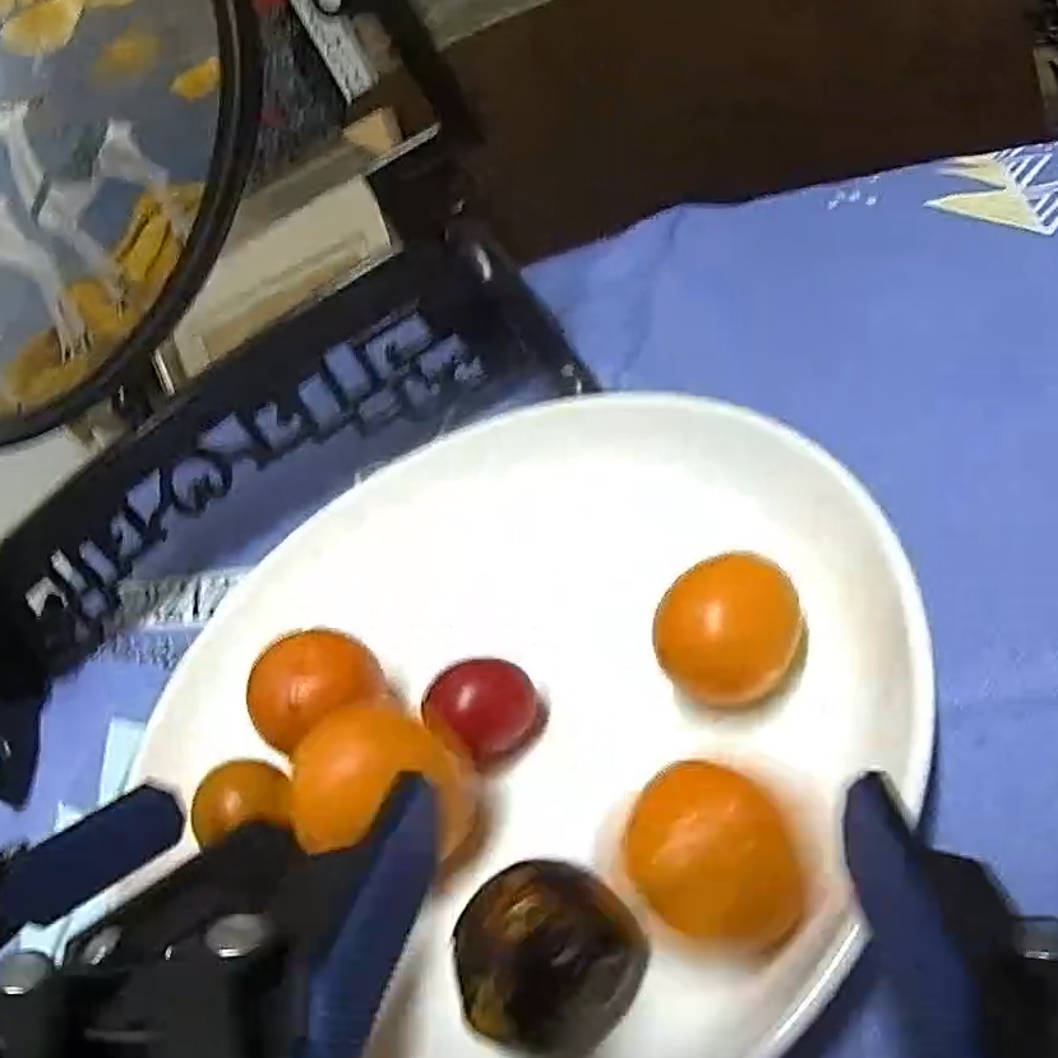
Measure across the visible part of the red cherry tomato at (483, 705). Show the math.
True span ≈ 3.0 cm
Edge pixels: (447, 668), (525, 747)
Span in the image = √((525 − 447)² + (747 − 668)²) = 111 px
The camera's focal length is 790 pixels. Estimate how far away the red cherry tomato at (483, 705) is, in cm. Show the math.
Depth = focal length × true span ÷ span in the image = 790 × 3.0 ÷ 111 = 21.4 cm
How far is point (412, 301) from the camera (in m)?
0.329
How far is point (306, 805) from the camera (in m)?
0.169
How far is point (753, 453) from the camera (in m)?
0.226
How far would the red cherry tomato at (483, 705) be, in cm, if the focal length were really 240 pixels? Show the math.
Depth = focal length × true span ÷ span in the image = 240 × 3.0 ÷ 111 = 6.5 cm
